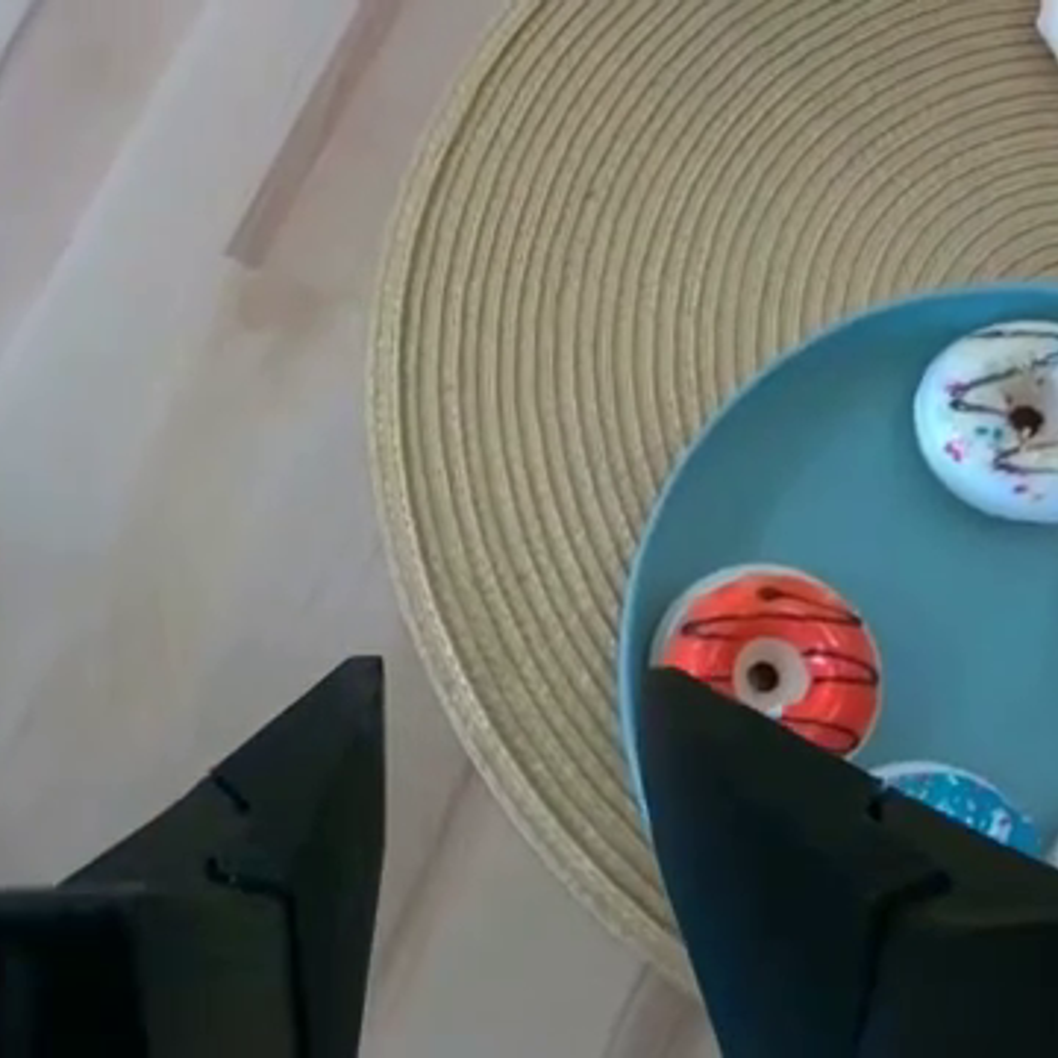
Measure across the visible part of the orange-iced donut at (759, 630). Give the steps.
Real size ≈ 4.6 cm
Edges: (685, 596), (877, 692)
Size in the image = √((877 - 685)² + (692 - 596)²) = 215 px
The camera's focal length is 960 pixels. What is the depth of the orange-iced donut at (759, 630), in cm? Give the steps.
Distance from the camera = focal length × real size / size in the image = 960 × 4.6 / 215 = 20.5 cm
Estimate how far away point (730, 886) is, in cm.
8.2
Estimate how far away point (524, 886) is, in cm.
22.5
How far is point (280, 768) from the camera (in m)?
0.076
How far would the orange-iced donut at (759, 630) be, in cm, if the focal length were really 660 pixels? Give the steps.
Distance from the camera = focal length × real size / size in the image = 660 × 4.6 / 215 = 14.1 cm
